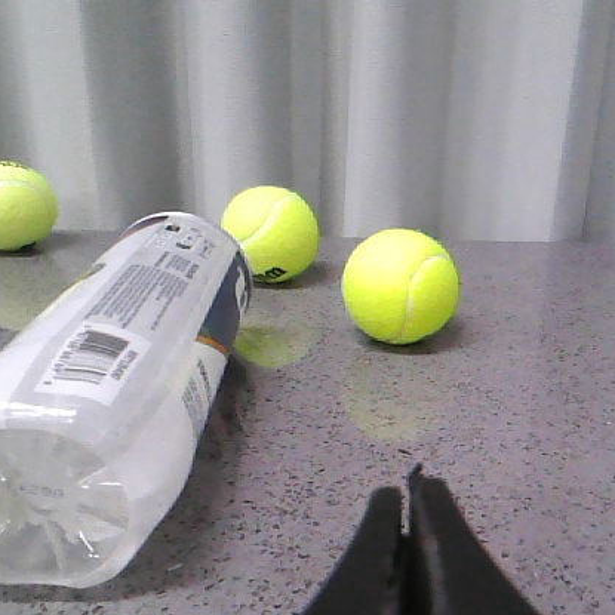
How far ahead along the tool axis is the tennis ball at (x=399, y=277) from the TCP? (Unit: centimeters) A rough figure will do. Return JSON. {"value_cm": 29}
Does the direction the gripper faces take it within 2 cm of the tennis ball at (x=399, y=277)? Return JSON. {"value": false}
